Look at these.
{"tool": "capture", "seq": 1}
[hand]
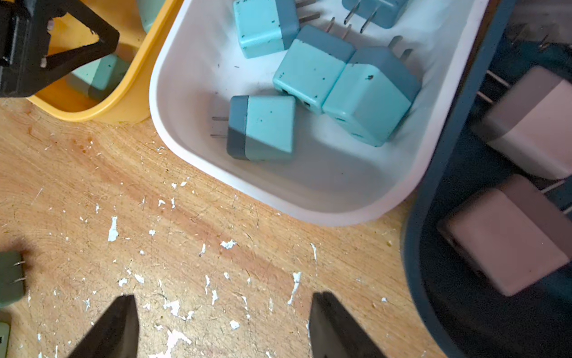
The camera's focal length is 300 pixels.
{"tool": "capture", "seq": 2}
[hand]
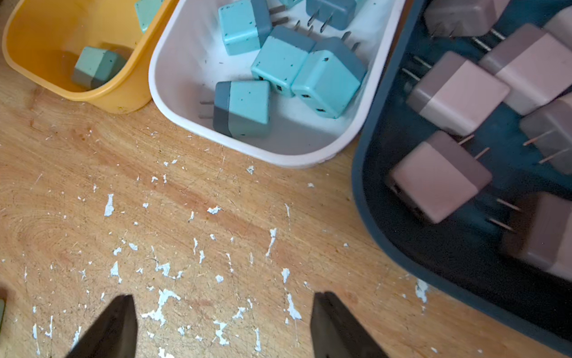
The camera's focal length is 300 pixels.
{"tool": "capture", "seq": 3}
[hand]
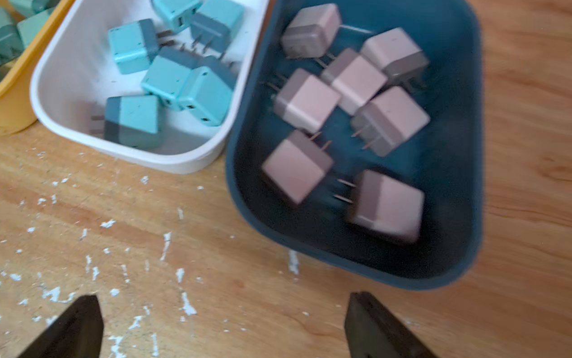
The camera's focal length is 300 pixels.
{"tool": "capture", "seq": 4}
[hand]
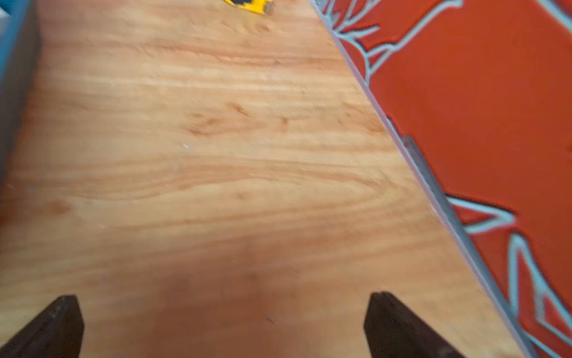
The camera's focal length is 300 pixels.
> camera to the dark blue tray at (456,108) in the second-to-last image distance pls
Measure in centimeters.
26.1 cm
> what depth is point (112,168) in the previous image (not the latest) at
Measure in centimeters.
25.0 cm
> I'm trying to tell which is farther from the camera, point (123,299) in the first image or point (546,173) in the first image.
point (546,173) in the first image
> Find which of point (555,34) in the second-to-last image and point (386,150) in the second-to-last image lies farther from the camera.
point (555,34) in the second-to-last image
